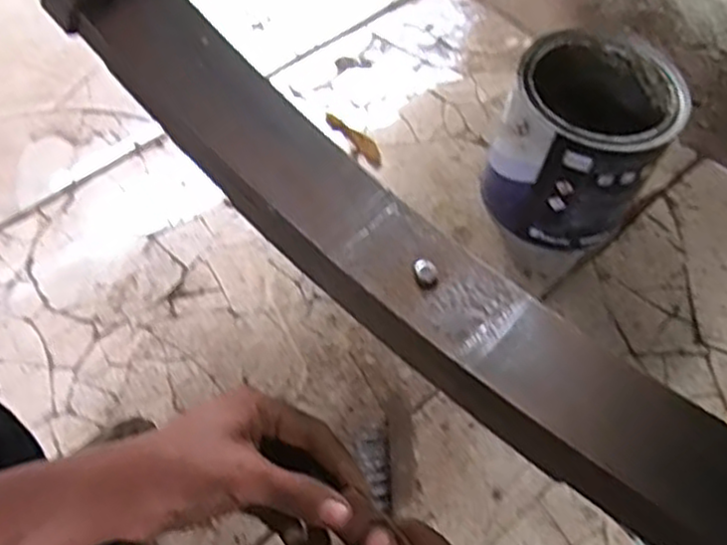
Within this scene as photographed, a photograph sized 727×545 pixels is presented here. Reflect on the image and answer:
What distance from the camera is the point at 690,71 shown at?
0.87 m

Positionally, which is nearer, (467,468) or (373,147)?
(467,468)

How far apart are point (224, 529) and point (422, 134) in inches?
17.79

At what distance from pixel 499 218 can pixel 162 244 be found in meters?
0.33

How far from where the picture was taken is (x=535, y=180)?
0.66m

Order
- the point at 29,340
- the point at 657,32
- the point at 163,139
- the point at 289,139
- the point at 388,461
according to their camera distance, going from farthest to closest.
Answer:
the point at 657,32 > the point at 163,139 > the point at 29,340 > the point at 388,461 > the point at 289,139

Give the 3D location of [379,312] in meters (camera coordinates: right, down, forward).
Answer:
(0.009, 0.022, 0.406)

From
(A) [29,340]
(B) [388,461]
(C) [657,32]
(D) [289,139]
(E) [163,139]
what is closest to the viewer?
(D) [289,139]

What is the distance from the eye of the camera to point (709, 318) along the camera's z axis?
69.5 cm

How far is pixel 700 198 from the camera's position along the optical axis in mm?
767

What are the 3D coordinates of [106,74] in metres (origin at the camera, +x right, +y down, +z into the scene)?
(-0.286, -0.221, 0.809)

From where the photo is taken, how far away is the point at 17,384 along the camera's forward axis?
0.62 metres

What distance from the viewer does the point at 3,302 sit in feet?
2.15

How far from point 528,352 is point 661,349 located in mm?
342

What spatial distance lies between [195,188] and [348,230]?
376 mm

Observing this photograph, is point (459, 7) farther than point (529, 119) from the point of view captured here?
Yes

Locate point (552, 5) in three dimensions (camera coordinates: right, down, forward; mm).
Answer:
(232, -329, 912)

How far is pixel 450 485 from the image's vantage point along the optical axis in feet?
1.98

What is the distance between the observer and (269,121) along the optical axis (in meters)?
0.45

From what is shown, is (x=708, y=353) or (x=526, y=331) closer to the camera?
(x=526, y=331)

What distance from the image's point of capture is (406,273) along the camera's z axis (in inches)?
16.28

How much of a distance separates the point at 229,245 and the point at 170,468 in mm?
367

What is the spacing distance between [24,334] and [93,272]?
0.269 feet
